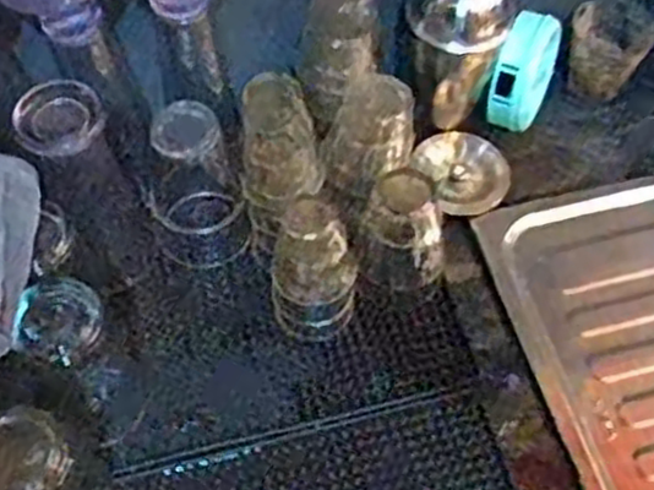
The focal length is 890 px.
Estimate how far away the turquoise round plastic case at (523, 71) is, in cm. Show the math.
Edge pixels: (542, 13), (502, 129)
True size ≈ 10.8 cm
Apparent size = √((542 − 502)² + (129 − 13)²) = 123 px
Distance from the camera = focal length × true size ÷ apparent size = 890 × 10.8 ÷ 123 = 78.1 cm
